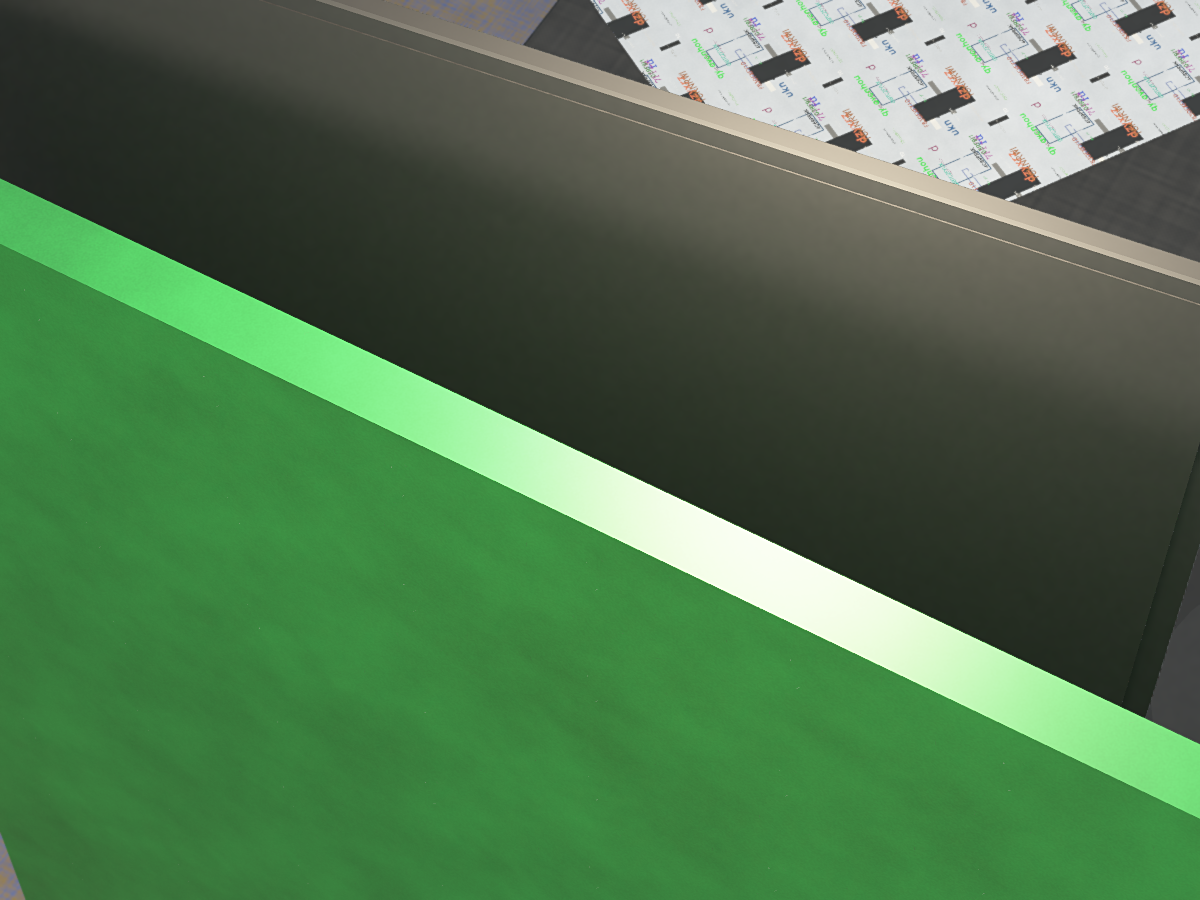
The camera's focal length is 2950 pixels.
(1) is the spot at (974, 12) further away than 1900 millimetres from cam
[1] No
[2] Yes
Solution: 1
(2) Measure how far the spot at (683, 86) and the spot at (330, 286) are from each other.
[1] 210 millimetres
[2] 104 millimetres
[3] 423 millimetres
Solution: 3
(3) Looking at this photo, what's the depth of the spot at (1112, 806)?
[1] 483 millimetres
[2] 778 millimetres
Solution: 2
(4) camera to the spot at (330, 286) longer than camera to the spot at (235, 451)?
[1] Yes
[2] No
Solution: 1
(5) Which sits closer to the camera, the spot at (690, 71) or the spot at (1024, 449), in this frame?
[1] the spot at (1024, 449)
[2] the spot at (690, 71)
Solution: 1
(6) Please give distance of the spot at (690, 71) from the spot at (974, 12).
[1] 241 millimetres
[2] 86 millimetres
[3] 144 millimetres
[4] 51 millimetres
Solution: 3
(7) what is distance of the spot at (683, 86) to the camera
[1] 2625 millimetres
[2] 1407 millimetres
Solution: 2
(8) How far are the spot at (1024, 449) and the spot at (1112, 806) from each other?
[1] 351 millimetres
[2] 182 millimetres
Solution: 2
